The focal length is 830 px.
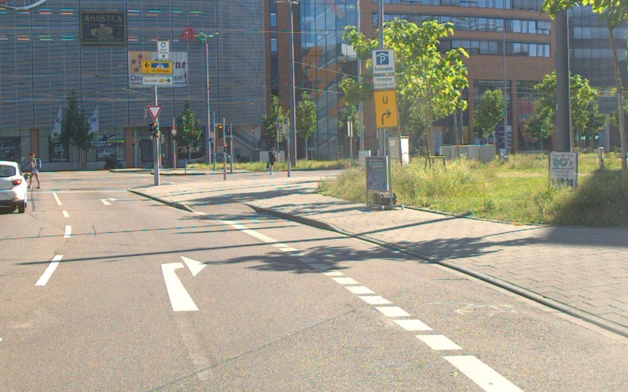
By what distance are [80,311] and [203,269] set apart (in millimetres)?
3140

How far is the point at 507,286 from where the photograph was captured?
977cm

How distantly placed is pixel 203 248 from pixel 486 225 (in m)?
5.59

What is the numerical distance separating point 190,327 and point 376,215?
12176mm

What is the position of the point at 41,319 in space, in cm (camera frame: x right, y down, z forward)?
(-256, 111, 766)

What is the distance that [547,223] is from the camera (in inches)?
625

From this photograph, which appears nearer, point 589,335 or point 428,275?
point 589,335

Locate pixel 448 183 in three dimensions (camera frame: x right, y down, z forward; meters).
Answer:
(3.79, -0.35, 23.69)

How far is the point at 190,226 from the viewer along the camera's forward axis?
1824 centimetres

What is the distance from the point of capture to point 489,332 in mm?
7250

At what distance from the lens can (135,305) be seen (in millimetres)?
8394

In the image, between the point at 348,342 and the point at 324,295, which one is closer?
the point at 348,342

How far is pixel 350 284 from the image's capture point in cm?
998

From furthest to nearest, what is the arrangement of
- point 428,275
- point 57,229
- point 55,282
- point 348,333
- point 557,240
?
point 57,229 → point 557,240 → point 428,275 → point 55,282 → point 348,333

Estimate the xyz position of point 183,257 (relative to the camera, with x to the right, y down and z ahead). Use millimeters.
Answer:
(-1982, 897, 12503)

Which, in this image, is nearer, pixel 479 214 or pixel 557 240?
pixel 557 240

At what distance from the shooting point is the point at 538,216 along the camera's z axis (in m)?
16.5

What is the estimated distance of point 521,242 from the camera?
13.3 metres

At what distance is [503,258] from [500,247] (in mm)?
1015

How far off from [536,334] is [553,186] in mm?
12930

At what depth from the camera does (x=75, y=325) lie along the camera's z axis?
24.3 ft

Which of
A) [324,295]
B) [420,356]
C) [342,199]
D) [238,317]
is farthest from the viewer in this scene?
[342,199]

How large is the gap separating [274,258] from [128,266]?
2215 millimetres
